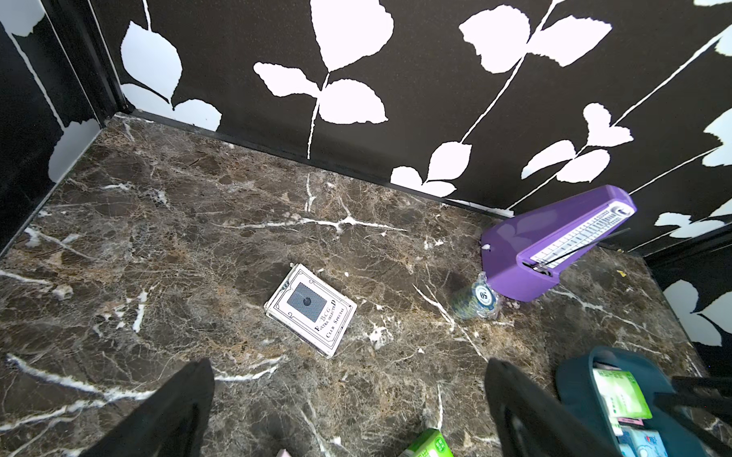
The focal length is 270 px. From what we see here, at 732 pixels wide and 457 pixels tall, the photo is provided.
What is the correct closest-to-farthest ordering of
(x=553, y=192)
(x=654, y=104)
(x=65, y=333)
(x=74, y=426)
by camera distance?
(x=74, y=426) → (x=65, y=333) → (x=654, y=104) → (x=553, y=192)

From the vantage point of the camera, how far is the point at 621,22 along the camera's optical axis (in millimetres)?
322

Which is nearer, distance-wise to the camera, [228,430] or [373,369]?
[228,430]

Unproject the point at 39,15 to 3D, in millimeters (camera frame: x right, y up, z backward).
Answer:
(-358, 220, -275)

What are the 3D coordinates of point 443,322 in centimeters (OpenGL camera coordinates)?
(11.0, -12.7, -40.3)

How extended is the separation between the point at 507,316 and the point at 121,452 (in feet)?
1.615

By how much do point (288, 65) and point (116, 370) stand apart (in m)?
0.371

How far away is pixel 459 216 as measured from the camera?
1.740 ft

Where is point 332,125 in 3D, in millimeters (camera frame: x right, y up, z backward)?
(-56, 156, -434)

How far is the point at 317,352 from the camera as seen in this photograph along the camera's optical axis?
32.0 centimetres

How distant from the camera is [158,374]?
0.257 metres

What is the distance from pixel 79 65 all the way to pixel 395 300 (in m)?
0.507

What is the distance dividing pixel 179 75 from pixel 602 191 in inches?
22.97

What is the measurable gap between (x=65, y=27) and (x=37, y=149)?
0.457 feet

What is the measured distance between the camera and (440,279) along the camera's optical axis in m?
0.440

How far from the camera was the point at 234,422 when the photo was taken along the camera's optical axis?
263 millimetres

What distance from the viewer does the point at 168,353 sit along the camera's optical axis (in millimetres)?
267

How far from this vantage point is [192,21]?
314 mm

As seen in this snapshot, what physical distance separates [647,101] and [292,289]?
21.61 inches

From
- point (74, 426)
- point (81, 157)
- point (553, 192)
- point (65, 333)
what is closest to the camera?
point (74, 426)

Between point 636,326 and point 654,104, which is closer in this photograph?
point 654,104

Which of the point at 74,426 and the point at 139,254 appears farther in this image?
the point at 139,254

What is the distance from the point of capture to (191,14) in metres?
0.309
